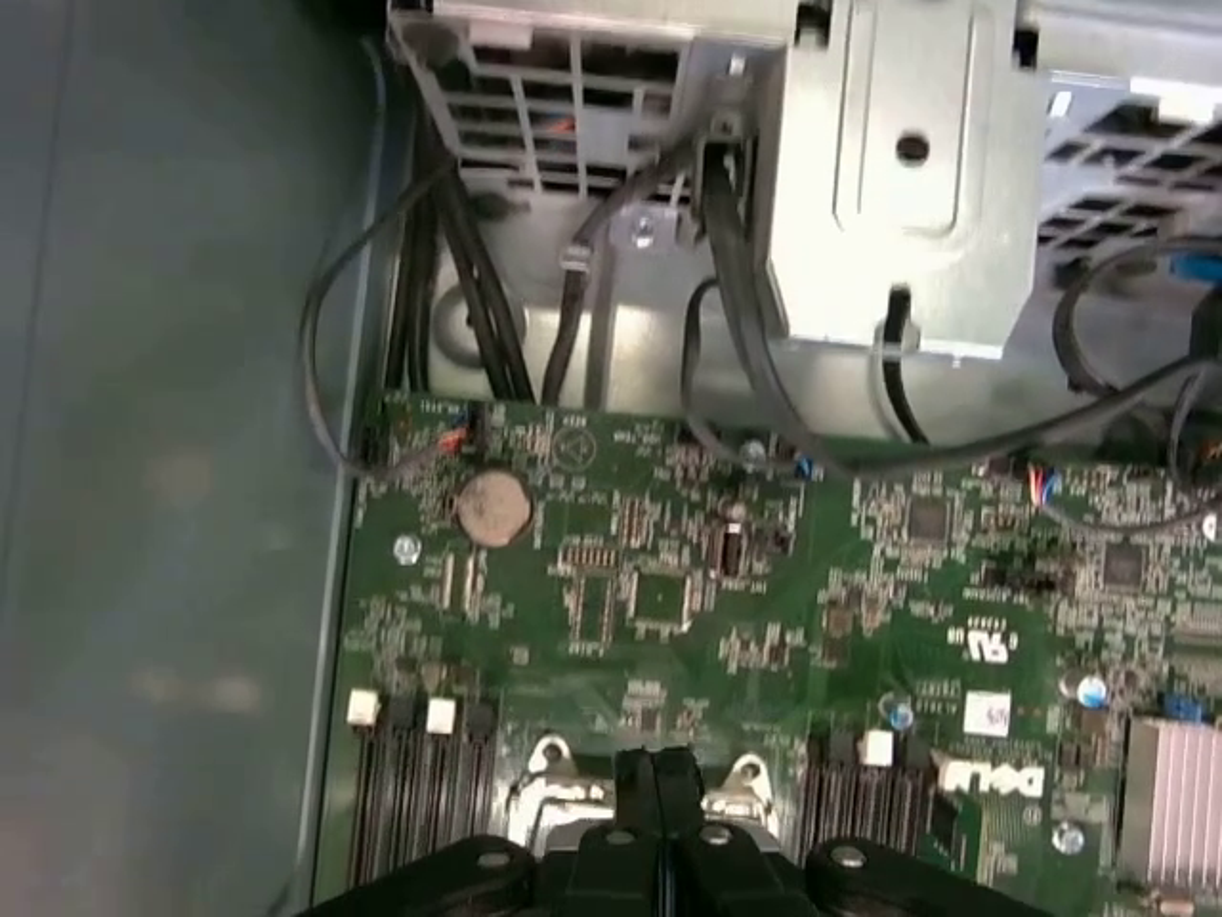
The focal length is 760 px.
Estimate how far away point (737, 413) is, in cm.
22.3
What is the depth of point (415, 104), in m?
0.213
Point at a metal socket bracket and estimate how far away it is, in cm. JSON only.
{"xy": [902, 144], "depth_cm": 13.6}
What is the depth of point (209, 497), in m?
0.139
